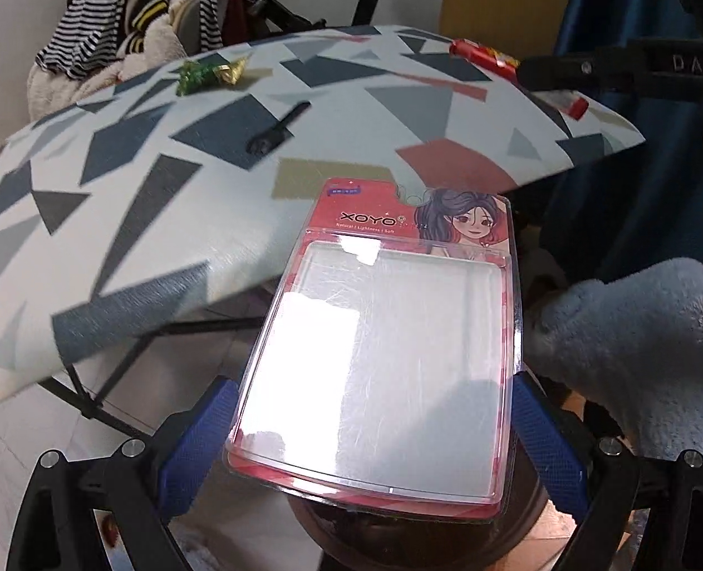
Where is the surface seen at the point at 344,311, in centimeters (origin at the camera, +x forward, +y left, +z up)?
(13.8, 0.3, -1.0)

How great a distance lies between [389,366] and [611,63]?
6.33 inches

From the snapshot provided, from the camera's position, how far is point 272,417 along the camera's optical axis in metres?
0.115

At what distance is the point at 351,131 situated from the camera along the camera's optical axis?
0.897ft

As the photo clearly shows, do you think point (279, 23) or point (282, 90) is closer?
point (282, 90)

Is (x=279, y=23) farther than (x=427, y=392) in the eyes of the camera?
Yes

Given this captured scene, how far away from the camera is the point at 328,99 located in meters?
0.318

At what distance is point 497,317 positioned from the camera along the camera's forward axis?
13.0 cm

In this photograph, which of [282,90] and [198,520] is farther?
[198,520]

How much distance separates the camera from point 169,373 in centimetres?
65.0

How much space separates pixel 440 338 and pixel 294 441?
2.62 inches

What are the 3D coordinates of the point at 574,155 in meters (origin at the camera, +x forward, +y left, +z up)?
(0.283, -0.231, 0.136)

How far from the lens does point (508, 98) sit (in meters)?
0.349

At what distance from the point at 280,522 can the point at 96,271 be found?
1.729 feet

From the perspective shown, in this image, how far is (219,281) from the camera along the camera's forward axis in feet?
0.605

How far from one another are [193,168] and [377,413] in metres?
0.234

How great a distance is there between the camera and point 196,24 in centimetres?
56.9

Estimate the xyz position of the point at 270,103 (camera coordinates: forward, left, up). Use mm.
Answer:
(317, 87, 190)

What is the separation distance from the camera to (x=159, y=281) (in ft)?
0.587

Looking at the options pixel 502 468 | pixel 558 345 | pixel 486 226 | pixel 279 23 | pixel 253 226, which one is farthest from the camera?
pixel 279 23

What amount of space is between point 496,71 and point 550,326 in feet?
1.482

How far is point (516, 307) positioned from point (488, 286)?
15 mm

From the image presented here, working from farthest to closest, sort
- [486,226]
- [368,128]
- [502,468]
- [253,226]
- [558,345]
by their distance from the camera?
[558,345] → [368,128] → [253,226] → [486,226] → [502,468]
